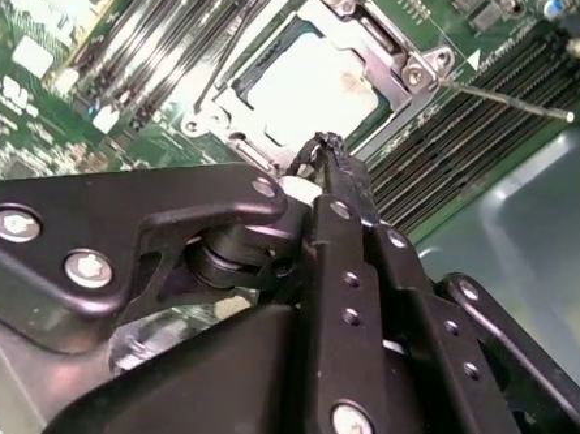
What's the distance to pixel (16, 54) from the camera position? Measure in mm. A rough figure will do.
Answer:
approximately 211 millimetres
What's the depth to pixel (463, 252)? Measure in mm. A rough figure will do.
Answer:
approximately 231 millimetres
Could you check which is nearer to the camera, pixel (296, 420) or pixel (554, 142)?
Answer:
pixel (296, 420)
Would pixel (119, 8) be more than 460 millimetres from the camera in this shot? Reply YES or NO.
Answer:
NO
Looking at this photo, what's the depth of pixel (108, 94)? Measure in mm. A rough figure will do.
Answer:
approximately 211 millimetres
Tell me how far into the scene pixel (190, 67) sits, measured from the camera. Measure in mm. A rough figure will do.
Answer:
approximately 210 millimetres
Q: distance between pixel (554, 142) and pixel (463, 252)? Measure in mm. A rough figure will do.
Answer:
approximately 63 millimetres
